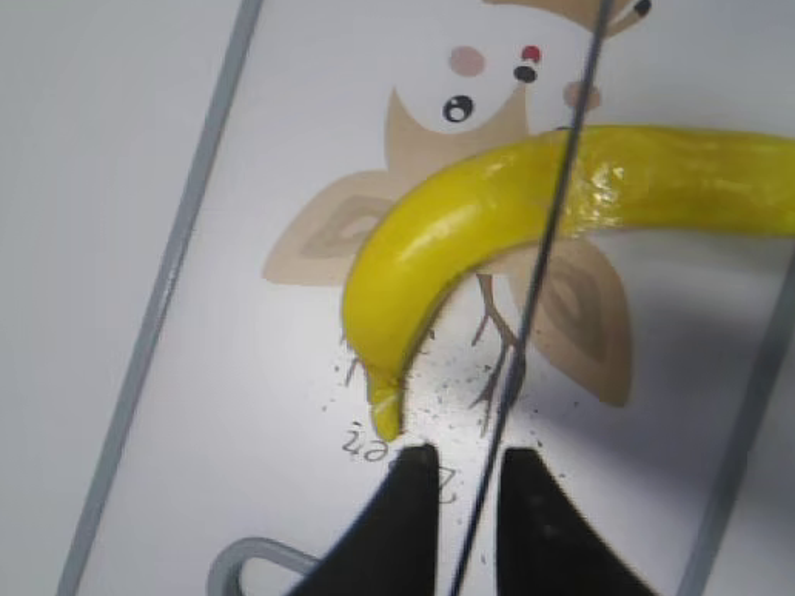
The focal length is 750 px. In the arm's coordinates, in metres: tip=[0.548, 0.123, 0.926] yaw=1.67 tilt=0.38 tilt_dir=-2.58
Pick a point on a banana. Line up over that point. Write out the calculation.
Banana: pixel (604, 196)
Spot straight below the gripper: (537, 388)
Error right in the image ≈ 0.023 m
Error up in the image ≈ 0.065 m
Image right, in the arm's axes = (cos(yaw), sin(yaw)) = (cos(1.67), sin(1.67)) = (-0.099, 0.995)
Image up, in the arm's axes = (-sin(yaw), cos(yaw)) = (-0.995, -0.099)
Move = error right × image right + error up × image up = 0.023 × (-0.099, 0.995) + 0.065 × (-0.995, -0.099) = (-0.067, 0.016) m
New position = tip + move = (0.548, 0.123) + (-0.067, 0.016) = (0.481, 0.139) m
Length of the move = √((-0.067)² + 0.016²) = 0.069 m
Lined up before moving (within 0.02 m)? 0.069 ≥ 0.02, so no
